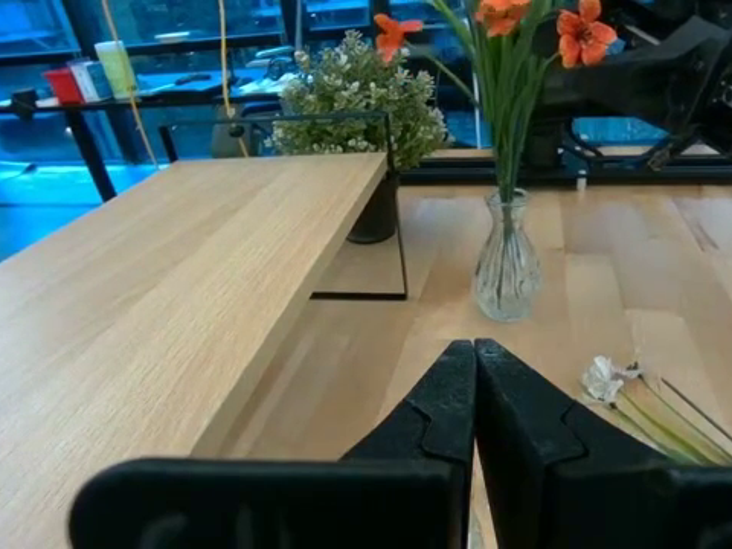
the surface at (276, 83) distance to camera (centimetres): 191.9
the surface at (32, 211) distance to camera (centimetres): 332.3
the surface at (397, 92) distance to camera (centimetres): 49.9
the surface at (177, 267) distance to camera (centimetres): 28.0
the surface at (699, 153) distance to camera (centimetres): 64.9
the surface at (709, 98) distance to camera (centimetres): 26.2
